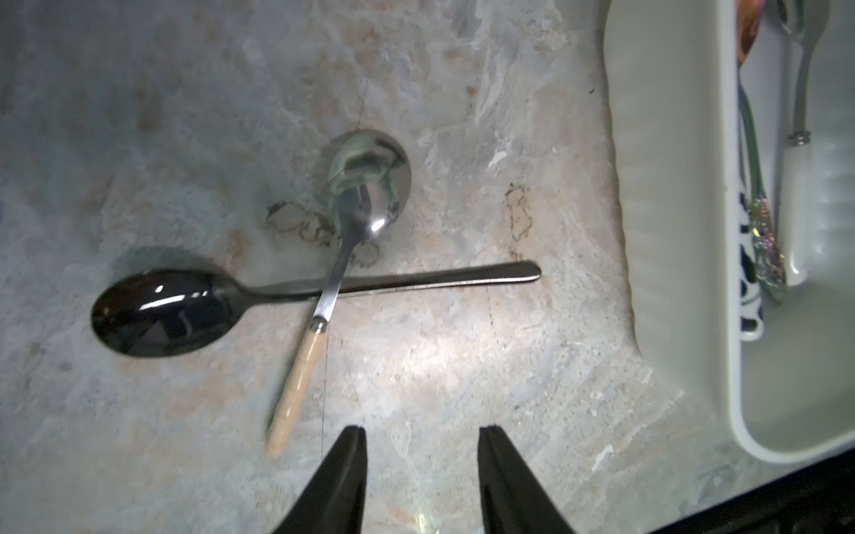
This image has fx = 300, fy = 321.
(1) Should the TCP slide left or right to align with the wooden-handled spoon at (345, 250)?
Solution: That's left.
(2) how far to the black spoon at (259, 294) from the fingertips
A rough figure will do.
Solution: Approximately 11 cm.
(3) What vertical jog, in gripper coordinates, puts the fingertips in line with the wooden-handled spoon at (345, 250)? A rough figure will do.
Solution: The gripper should go 3 cm up.
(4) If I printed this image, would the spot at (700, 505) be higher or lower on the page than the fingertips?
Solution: In the image, the spot at (700, 505) appears lower than the fingertips.
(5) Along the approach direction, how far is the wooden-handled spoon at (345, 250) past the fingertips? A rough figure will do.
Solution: 8 cm from the fingertips.
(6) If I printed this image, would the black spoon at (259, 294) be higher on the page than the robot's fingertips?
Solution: Yes.
